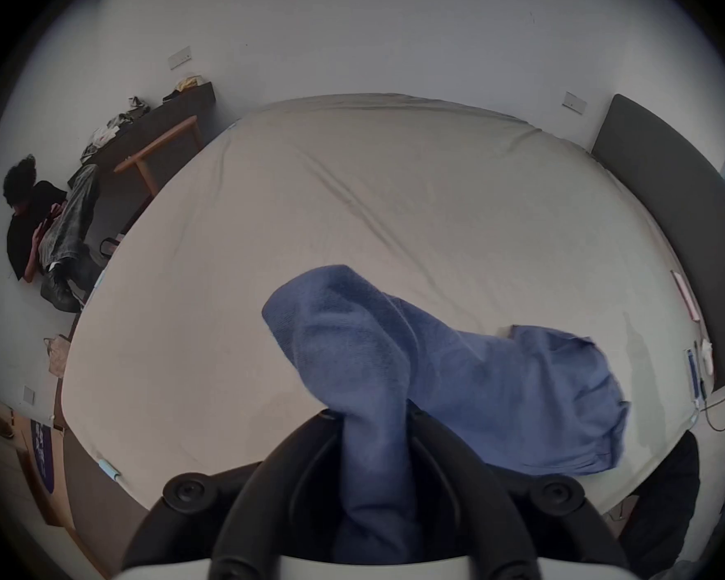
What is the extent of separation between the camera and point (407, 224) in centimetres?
34.8

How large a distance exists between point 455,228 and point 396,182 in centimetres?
15.3

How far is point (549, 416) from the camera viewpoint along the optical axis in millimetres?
173

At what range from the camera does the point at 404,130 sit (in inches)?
22.87

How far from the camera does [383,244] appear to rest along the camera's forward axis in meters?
0.326

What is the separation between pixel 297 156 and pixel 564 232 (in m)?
0.621

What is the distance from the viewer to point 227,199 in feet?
1.359

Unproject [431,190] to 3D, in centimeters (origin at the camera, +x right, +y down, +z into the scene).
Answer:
(12.8, -18.9, 40.2)

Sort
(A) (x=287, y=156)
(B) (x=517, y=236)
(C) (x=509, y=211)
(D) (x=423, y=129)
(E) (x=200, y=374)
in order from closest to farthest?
(E) (x=200, y=374) → (B) (x=517, y=236) → (C) (x=509, y=211) → (A) (x=287, y=156) → (D) (x=423, y=129)

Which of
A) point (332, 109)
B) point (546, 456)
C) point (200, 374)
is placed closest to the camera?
point (546, 456)

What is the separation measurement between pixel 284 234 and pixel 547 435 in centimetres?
43.7

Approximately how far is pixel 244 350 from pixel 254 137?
0.723 meters

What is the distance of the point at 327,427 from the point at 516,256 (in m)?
0.363

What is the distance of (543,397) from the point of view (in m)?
0.185

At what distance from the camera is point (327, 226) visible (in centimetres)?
34.9

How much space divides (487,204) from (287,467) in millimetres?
474

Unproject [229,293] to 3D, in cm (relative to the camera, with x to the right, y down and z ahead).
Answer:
(-18.2, 0.4, 28.9)

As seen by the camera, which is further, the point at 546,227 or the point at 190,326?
the point at 546,227

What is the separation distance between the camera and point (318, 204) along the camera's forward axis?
380 mm

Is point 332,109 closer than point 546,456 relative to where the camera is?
No

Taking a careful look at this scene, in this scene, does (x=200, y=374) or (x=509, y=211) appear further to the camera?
(x=509, y=211)

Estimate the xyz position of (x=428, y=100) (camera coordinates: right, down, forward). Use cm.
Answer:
(30.3, -92.9, 86.3)

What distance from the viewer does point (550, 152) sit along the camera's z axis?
0.627 meters
